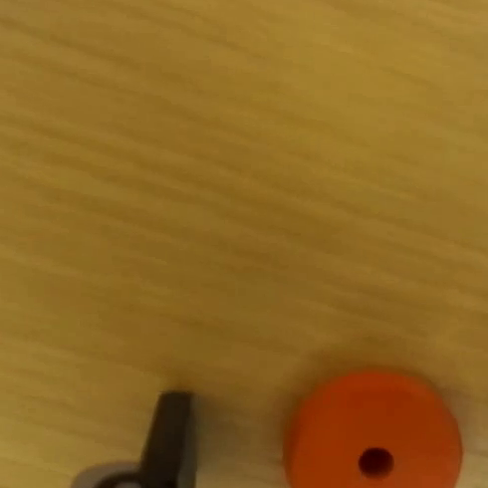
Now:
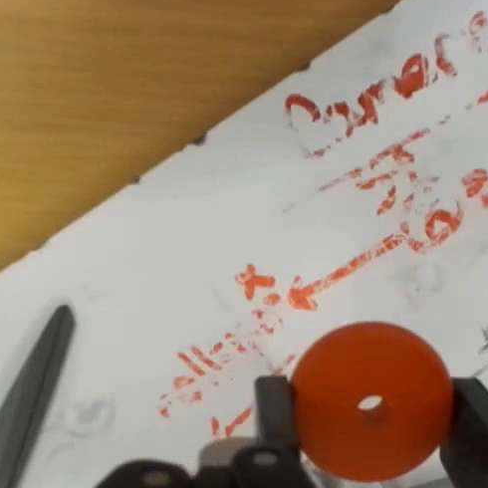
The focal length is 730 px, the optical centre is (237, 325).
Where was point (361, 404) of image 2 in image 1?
moved
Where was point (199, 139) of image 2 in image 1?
out of view
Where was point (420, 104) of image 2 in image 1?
out of view
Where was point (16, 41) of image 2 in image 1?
out of view
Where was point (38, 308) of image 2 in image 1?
out of view
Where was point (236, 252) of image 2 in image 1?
out of view
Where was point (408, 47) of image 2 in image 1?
out of view
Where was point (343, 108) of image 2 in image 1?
out of view
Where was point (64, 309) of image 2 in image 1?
out of view
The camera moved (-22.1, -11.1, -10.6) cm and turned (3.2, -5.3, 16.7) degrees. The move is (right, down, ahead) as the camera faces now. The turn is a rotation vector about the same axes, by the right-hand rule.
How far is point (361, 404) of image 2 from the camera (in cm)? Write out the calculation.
Match in image 1: it moved, so can't triangulate
Depth by eye ≈ 16.3 cm
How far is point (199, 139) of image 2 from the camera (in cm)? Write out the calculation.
Match in image 1: out of view, so can't triangulate
Depth by eye ≈ 20.6 cm
